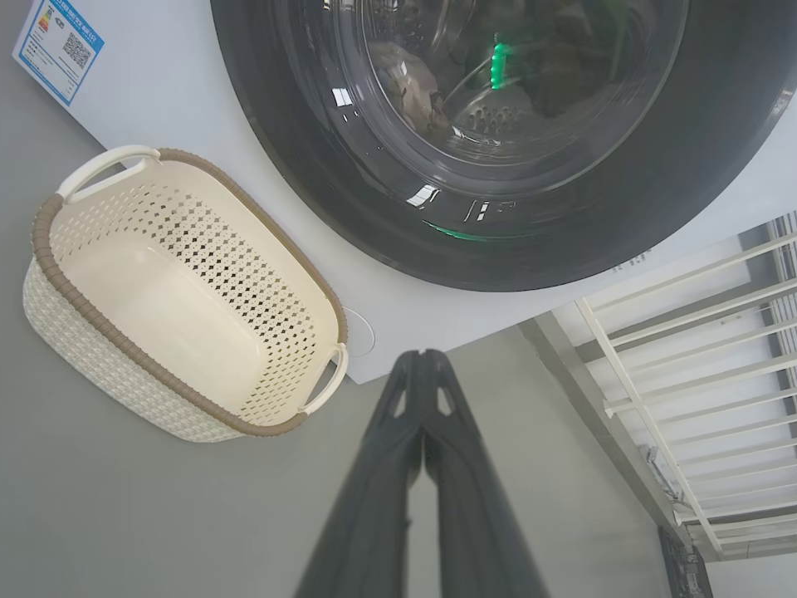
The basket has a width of 11.0 in.
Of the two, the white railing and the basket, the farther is the white railing.
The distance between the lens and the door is 15.4 in.
